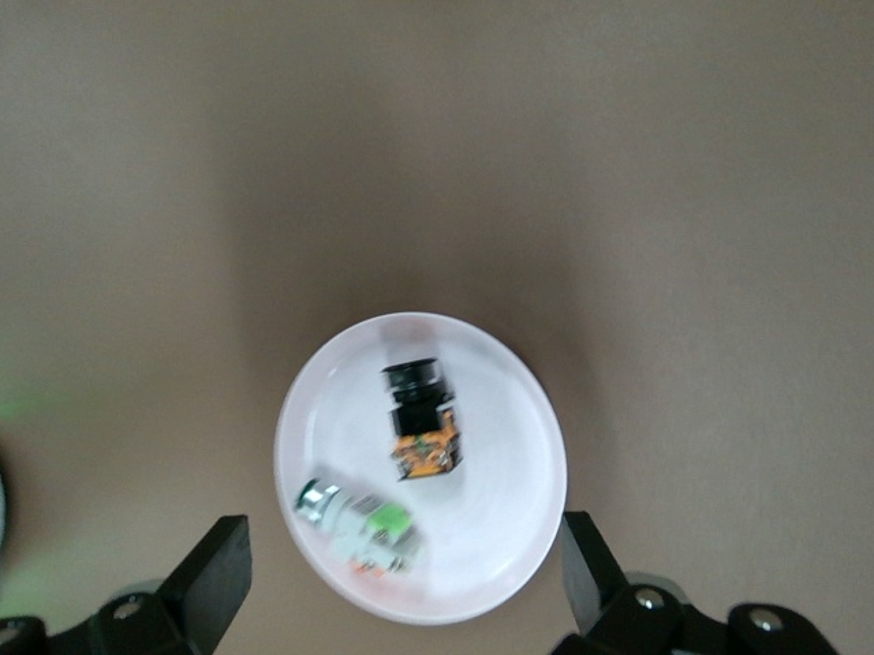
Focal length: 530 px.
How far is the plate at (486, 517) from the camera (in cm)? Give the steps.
True size ≈ 18.7 cm
Opposite edges: (420, 313), (420, 624)
Size in pixels = 624 − 313 = 311 px
Distance from the camera = focal length × true size ÷ size in pixels = 530 × 18.7 ÷ 311 = 31.9 cm
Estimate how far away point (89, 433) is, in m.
0.416
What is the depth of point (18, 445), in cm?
43.9
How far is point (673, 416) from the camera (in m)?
0.291
